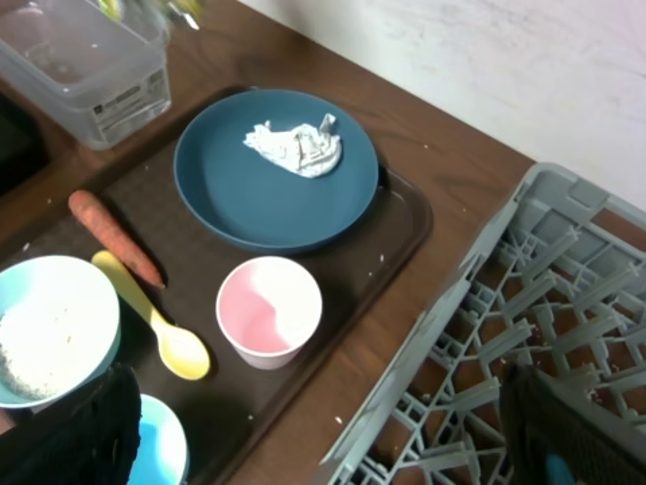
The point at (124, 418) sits 3.6 inches from the camera.
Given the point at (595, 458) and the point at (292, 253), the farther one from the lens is the point at (292, 253).
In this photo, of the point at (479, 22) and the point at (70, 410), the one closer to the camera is the point at (70, 410).
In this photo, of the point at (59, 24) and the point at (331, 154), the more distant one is the point at (59, 24).
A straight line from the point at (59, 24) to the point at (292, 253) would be 18.5 inches long.
